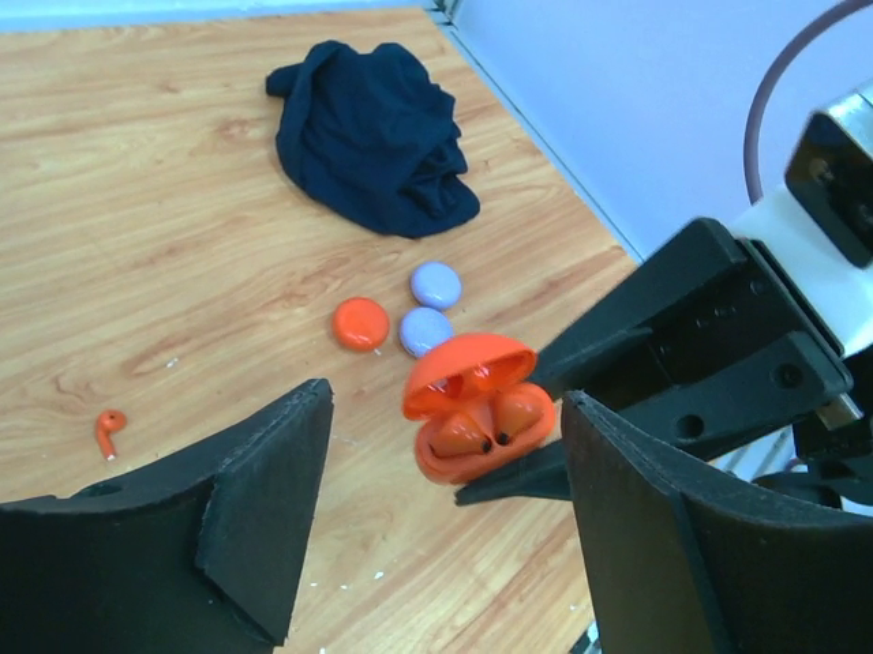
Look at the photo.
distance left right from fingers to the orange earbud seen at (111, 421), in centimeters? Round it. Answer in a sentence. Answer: The lateral offset of the orange earbud seen at (111, 421) from the gripper fingertips is 22 centimeters left.
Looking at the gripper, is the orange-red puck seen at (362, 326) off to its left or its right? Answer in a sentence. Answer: Horizontally, the orange-red puck seen at (362, 326) is offset from the gripper to the left.
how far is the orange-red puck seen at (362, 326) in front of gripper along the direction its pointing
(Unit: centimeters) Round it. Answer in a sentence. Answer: Only counting the approach direction, the orange-red puck seen at (362, 326) is forward of the fingertip plane by 21 centimeters.
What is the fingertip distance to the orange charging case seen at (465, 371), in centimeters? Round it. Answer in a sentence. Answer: The gap from the gripper tips to the orange charging case seen at (465, 371) is around 2 centimeters.
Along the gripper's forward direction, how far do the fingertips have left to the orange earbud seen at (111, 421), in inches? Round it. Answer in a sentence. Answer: The axial distance from the jaws to the orange earbud seen at (111, 421) is 4 inches.
